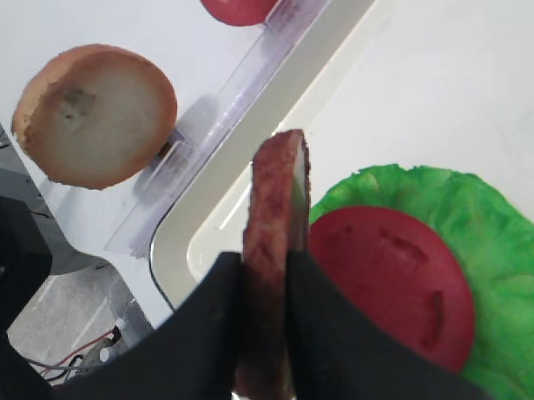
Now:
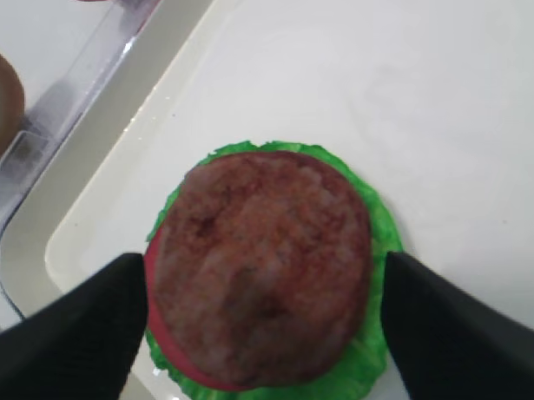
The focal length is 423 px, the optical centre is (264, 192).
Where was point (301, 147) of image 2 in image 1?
[452, 174]
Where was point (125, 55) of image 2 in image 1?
[273, 77]
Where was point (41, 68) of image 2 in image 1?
[188, 85]
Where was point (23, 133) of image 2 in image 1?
[179, 143]
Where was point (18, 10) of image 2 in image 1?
[170, 32]
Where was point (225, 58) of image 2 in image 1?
[366, 80]
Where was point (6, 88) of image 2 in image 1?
[165, 103]
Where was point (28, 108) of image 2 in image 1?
[177, 120]
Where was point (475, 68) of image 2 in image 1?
out of view
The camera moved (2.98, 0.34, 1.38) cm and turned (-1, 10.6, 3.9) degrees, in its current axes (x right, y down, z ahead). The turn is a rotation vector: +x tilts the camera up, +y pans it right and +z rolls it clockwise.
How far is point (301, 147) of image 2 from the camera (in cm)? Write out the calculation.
Match in image 1: (452, 174)
Lens distortion: small
Without the rotation = (452, 174) rotated by (1, -10.6, -3.9) degrees = (363, 158)
Disparity in x = 363 - 301 = 62 px
Pixels from centre = 363 - 264 = 99 px
Depth = (focal length * move right - pixels from centre * move ahead) / disparity = (423 * 2.98 - 99 * 1.38) / 62 = (1260.54 - 136.62) / 62 = 1123.92 / 62 = 18.1 cm
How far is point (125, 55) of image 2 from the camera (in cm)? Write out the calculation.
Match in image 1: (273, 77)
Lens distortion: small
Without the rotation = (273, 77) rotated by (1, -10.6, -3.9) degrees = (186, 70)
Disparity in x = 186 - 125 = 61 px
Pixels from centre = 186 - 264 = -78 px
Depth = (focal length * move right - pixels from centre * move ahead) / disparity = (423 * 2.98 - (-78) * 1.38) / 61 = (1260.54 - (-107.64)) / 61 = 1368.18 / 61 = 22.4 cm
